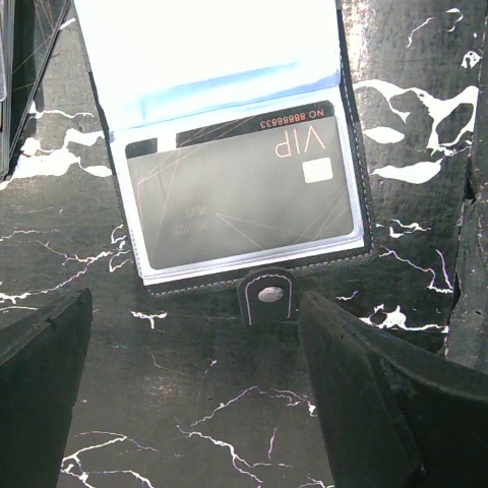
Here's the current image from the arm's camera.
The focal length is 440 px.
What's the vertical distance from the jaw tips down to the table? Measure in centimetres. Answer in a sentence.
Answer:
The tips are 4.8 centimetres up.
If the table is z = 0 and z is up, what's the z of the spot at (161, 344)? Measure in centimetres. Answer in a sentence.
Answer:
It's 0.0 centimetres up.
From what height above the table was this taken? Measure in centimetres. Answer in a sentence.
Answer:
It's 19.1 centimetres up.
